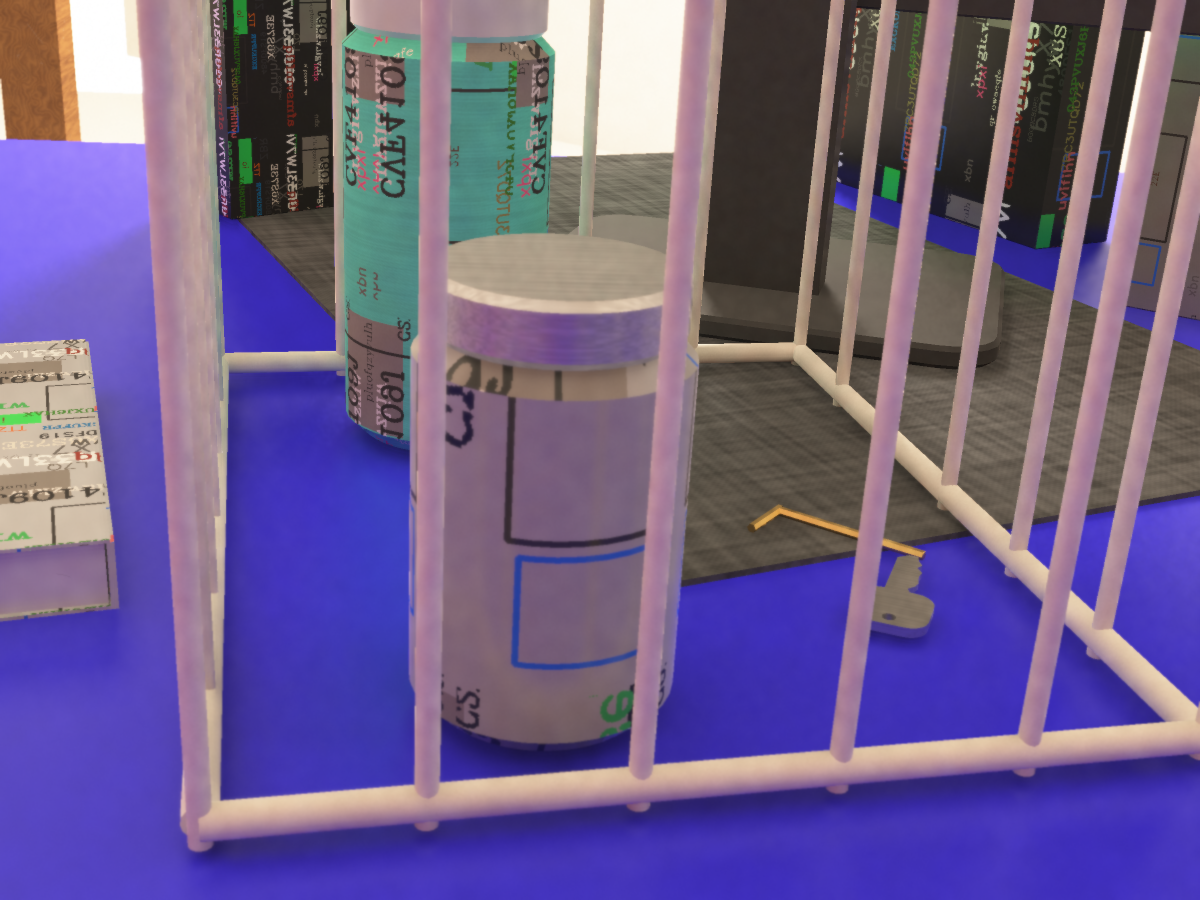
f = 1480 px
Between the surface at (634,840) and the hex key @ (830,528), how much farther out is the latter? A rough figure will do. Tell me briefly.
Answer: It's 14 cm deeper.
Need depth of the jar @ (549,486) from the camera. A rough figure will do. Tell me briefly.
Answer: It's roughly 31 cm from the lens.
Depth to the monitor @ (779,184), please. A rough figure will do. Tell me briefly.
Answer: Close to 66 cm.
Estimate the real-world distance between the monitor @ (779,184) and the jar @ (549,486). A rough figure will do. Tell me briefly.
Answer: Around 39 cm, point to point.
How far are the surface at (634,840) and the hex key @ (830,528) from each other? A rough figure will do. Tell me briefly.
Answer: 17 cm
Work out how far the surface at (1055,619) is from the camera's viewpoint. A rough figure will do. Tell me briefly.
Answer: I'd estimate 33 cm.
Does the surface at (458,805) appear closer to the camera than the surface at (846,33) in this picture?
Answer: yes
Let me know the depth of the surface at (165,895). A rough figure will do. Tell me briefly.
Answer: 29 cm or so.
